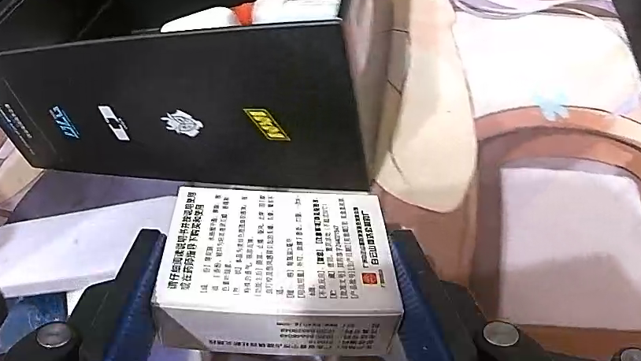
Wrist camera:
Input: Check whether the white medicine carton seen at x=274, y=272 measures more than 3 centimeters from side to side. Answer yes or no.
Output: Yes
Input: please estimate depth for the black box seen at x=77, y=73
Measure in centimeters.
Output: Close to 16.6 centimeters.
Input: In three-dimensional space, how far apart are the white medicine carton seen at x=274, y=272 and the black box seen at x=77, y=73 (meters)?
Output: Somewhere around 0.108 meters.
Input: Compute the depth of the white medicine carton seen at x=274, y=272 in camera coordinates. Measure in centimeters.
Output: I'd estimate 10.3 centimeters.
